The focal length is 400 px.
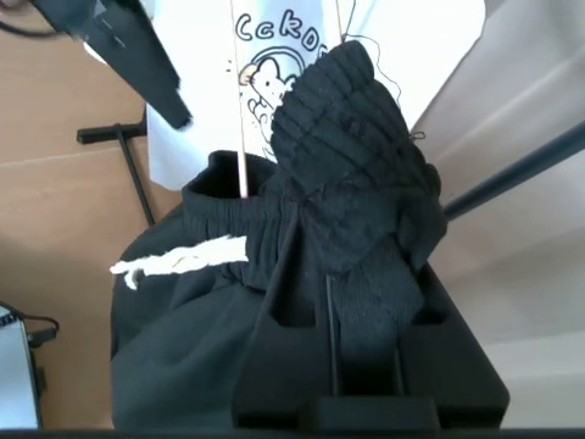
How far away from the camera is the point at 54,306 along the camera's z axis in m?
1.061

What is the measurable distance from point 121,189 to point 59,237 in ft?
0.736

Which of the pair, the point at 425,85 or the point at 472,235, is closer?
the point at 425,85

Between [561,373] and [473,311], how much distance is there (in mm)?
160

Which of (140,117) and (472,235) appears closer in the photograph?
(472,235)

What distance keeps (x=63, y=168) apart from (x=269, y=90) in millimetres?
835

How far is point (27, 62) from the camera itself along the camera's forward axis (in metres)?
1.291

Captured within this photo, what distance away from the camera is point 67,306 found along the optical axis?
3.522 feet

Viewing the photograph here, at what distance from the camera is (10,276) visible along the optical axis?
104.9 cm

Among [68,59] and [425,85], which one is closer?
[425,85]

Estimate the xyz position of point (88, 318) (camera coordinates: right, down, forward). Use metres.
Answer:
(-0.546, 0.266, 1.081)

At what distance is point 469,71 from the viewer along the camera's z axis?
1.876 ft

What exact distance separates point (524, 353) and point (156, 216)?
1051 millimetres

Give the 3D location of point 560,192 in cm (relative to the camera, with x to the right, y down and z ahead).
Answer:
(36.7, -3.8, 51.9)

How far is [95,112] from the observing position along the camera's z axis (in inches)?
52.09

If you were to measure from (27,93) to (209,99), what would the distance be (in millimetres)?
875

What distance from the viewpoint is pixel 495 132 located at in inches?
23.14

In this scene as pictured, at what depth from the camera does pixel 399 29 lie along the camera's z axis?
52.2 cm

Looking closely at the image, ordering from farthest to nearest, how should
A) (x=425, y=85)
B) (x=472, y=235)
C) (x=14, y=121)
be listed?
(x=14, y=121) → (x=472, y=235) → (x=425, y=85)

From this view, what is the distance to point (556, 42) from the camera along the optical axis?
0.473 m

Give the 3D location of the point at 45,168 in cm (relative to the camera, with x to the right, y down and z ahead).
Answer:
(-72.6, -15.0, 119.2)

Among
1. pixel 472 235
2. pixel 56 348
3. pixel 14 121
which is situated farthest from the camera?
pixel 14 121

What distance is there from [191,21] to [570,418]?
0.831 meters
